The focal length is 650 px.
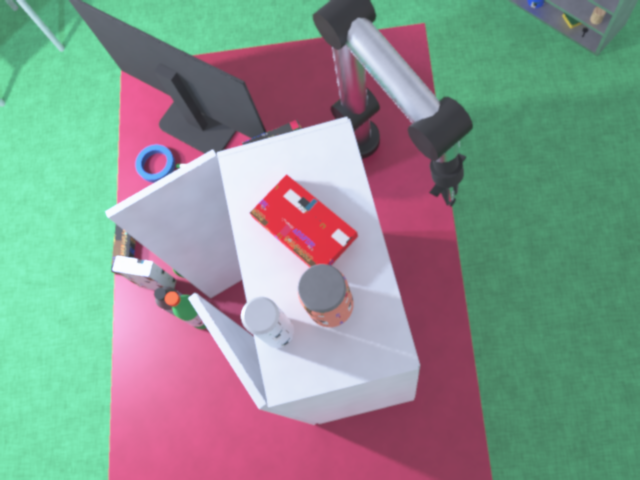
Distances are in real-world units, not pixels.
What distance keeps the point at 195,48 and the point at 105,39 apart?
135.9 centimetres

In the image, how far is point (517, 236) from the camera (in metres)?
2.53

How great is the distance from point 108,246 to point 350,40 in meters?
1.82

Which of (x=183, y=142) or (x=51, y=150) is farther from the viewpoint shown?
(x=51, y=150)

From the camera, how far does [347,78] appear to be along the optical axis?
1.42 m

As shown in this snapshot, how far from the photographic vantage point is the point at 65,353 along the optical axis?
2.62 m

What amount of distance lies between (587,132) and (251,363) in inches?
80.17

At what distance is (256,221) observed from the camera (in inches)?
42.39

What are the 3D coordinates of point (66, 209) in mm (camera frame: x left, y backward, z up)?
(1106, -2820, 133)

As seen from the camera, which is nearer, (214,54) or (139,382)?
(139,382)

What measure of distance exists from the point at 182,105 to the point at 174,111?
15.9 cm

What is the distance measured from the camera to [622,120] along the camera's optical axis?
2.62m

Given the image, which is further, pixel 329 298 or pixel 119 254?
pixel 119 254

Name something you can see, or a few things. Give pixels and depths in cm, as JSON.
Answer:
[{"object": "box", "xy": [143, 273], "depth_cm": 155.9}]

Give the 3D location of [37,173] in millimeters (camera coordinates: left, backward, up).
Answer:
(1265, -2895, 298)

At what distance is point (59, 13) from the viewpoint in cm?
316.1

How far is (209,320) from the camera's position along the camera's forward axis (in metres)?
1.03

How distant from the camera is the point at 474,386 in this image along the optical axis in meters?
1.55
